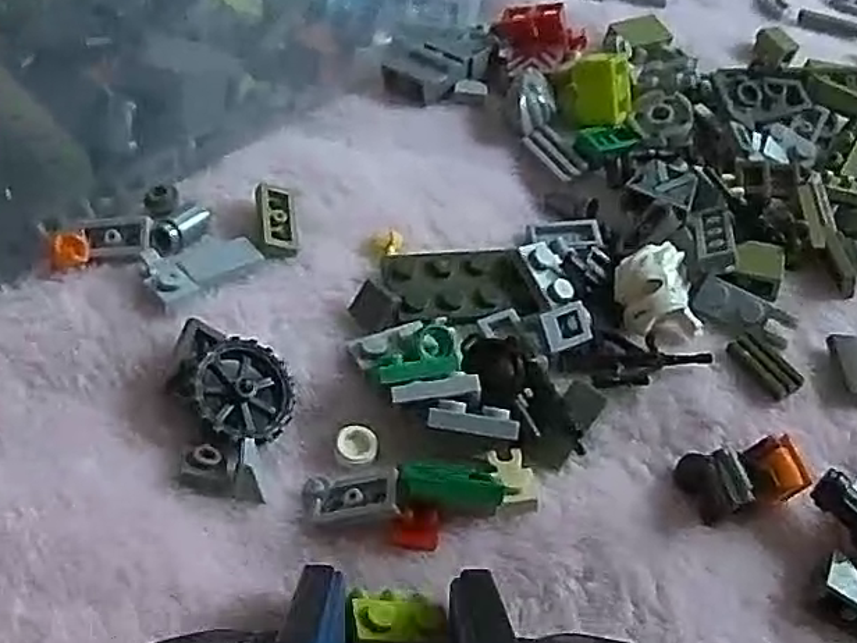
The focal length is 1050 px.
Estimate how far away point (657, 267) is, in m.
0.208
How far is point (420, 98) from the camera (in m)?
0.255
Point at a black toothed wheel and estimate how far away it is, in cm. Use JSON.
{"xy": [237, 390], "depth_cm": 19.0}
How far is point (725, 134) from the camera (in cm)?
24.3
